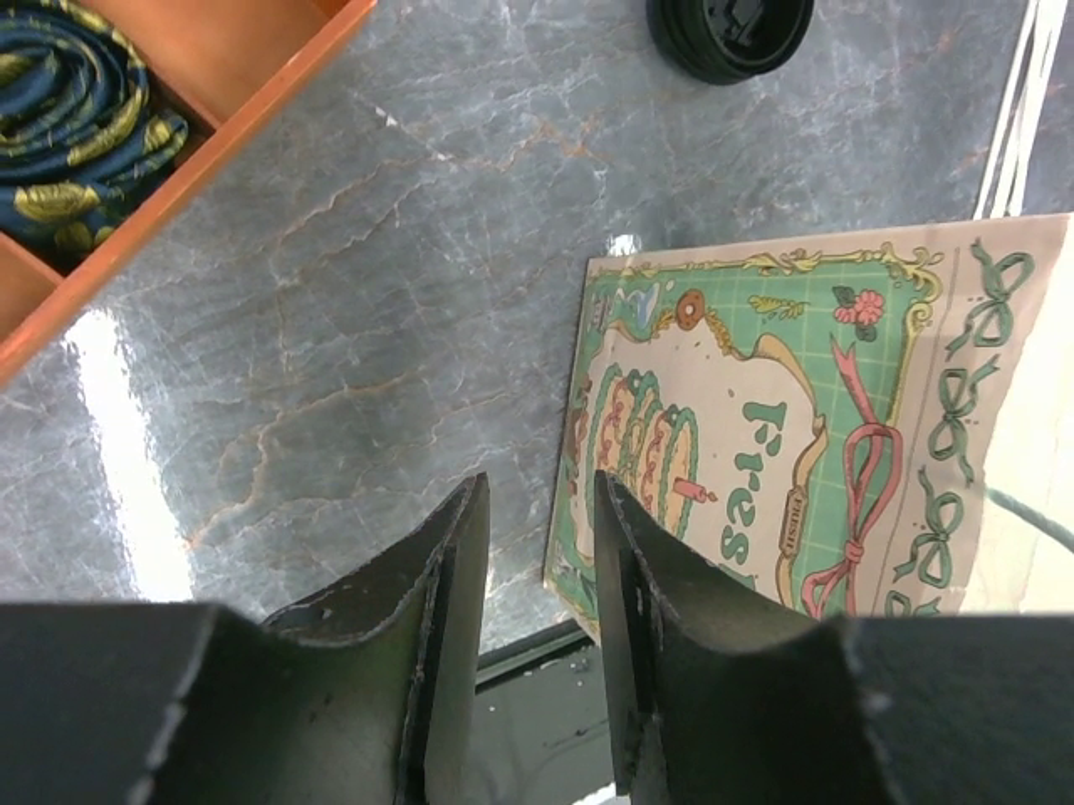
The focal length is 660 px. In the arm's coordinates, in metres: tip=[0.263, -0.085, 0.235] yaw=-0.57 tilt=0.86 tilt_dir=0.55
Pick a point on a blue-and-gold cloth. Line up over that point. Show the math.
Blue-and-gold cloth: at (88, 150)
Going straight down, the gripper lands at: (352, 391)
Offset right in the image ≈ -0.101 m
Offset up in the image ≈ 0.099 m
Image right, in the arm's axes = (cos(yaw), sin(yaw)) = (cos(-0.57), sin(-0.57)) = (0.842, -0.540)
Image up, in the arm's axes = (-sin(yaw), cos(yaw)) = (0.540, 0.842)
Move = offset right × image right + offset up × image up = -0.101 × (0.842, -0.540) + 0.099 × (0.540, 0.842) = (-0.032, 0.138) m
Target = tip + move = (0.263, -0.085) + (-0.032, 0.138) = (0.231, 0.053) m
Distance to move = √((-0.032)² + 0.138²) = 0.142 m
Lined up already (within 0.02 m)? 0.142 ≥ 0.02, so no
